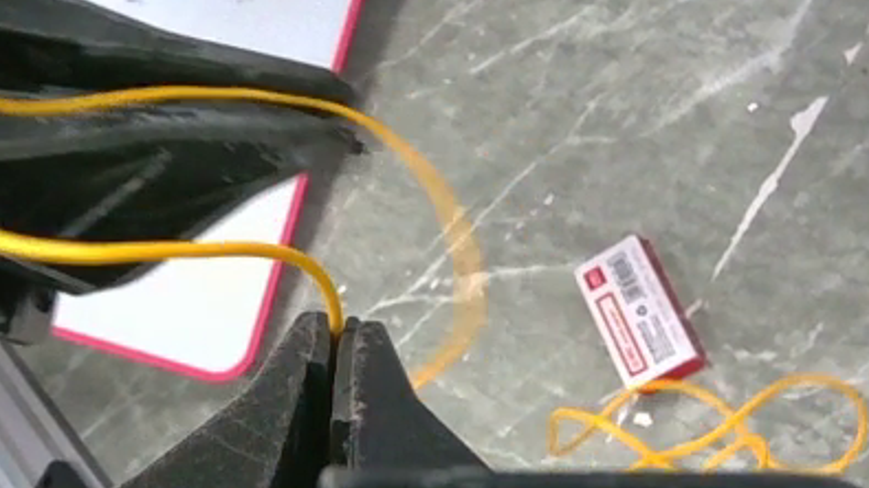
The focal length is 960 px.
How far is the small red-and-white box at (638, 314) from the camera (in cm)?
47.3
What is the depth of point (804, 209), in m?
0.445
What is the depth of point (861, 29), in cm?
45.2
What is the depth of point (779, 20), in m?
0.475
